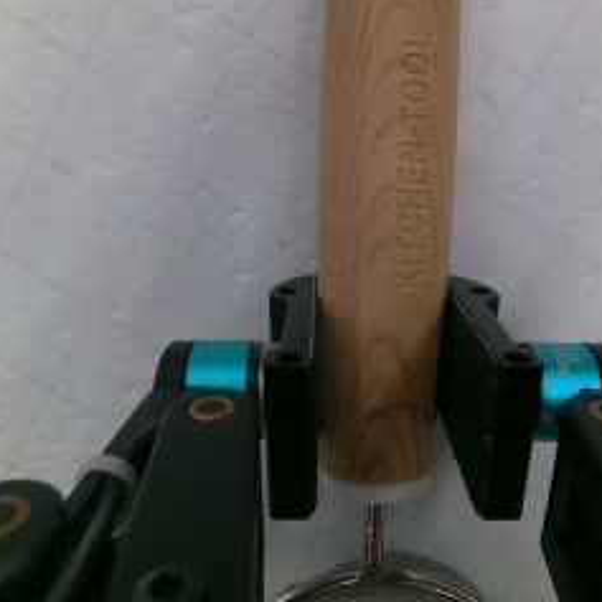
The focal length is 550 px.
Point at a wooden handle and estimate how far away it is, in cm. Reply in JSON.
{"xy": [389, 29], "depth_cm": 7.2}
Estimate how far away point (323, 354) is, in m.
0.082
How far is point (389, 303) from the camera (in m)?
0.078
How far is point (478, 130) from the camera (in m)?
0.101
